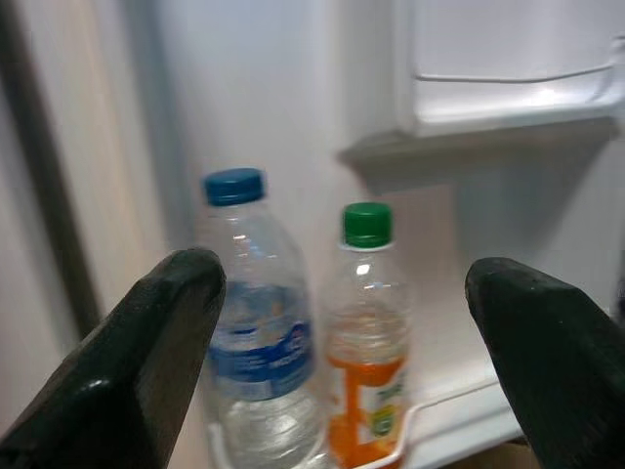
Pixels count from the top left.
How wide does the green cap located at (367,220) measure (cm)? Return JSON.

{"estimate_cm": 2.7}

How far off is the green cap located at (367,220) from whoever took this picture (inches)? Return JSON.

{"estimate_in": 8.7}

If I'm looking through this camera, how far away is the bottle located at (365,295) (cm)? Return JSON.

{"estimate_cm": 23.9}

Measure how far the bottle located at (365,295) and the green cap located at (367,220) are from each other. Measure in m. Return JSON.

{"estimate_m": 0.048}

